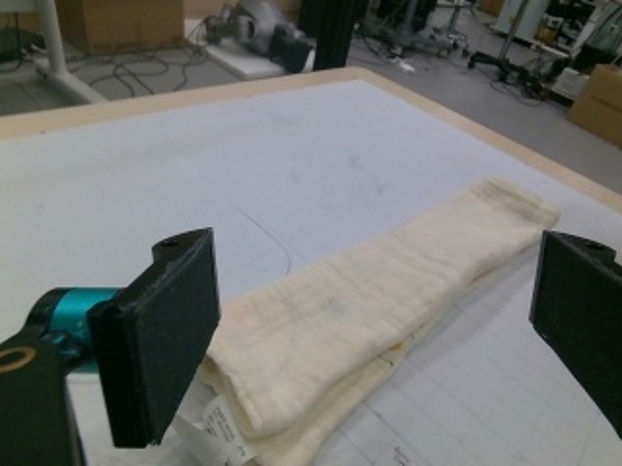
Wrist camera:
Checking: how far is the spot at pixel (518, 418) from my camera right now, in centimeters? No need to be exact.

roughly 21 cm

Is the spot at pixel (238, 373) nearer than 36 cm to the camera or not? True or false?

true

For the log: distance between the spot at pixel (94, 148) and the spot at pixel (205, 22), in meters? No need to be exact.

roughly 2.48 m

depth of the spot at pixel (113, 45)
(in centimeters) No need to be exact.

roughly 213 cm

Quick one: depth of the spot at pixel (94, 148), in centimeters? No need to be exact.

roughly 33 cm

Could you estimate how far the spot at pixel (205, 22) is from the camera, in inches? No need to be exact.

roughly 97 in

